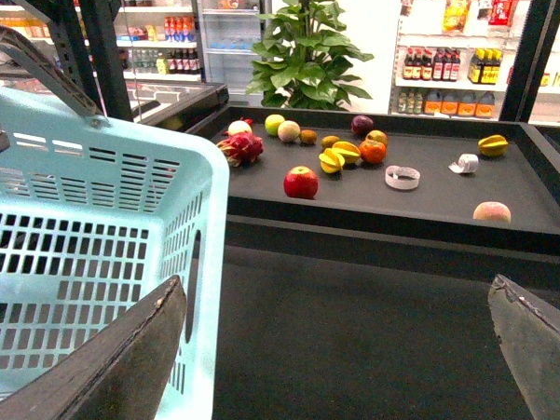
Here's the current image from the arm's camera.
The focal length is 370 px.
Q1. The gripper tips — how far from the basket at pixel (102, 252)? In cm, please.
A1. That's about 44.0 centimetres.

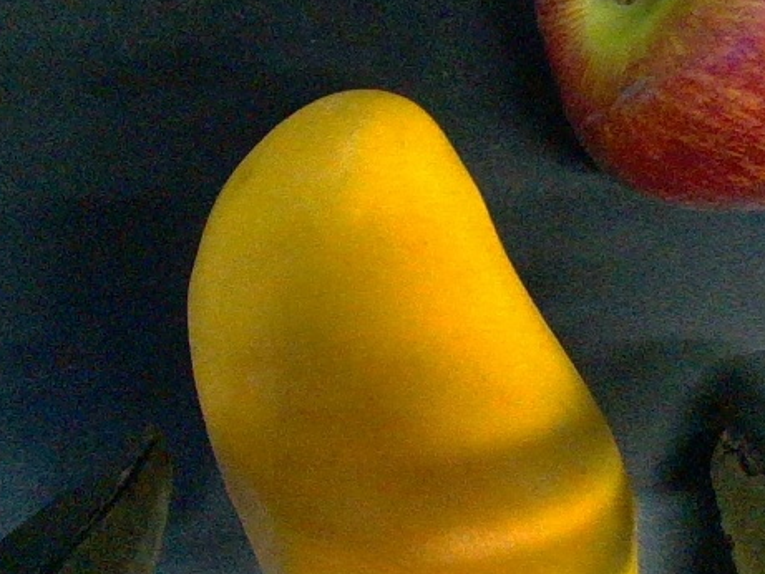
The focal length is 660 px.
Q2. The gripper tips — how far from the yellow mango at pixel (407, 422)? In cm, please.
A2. That's about 1.7 centimetres.

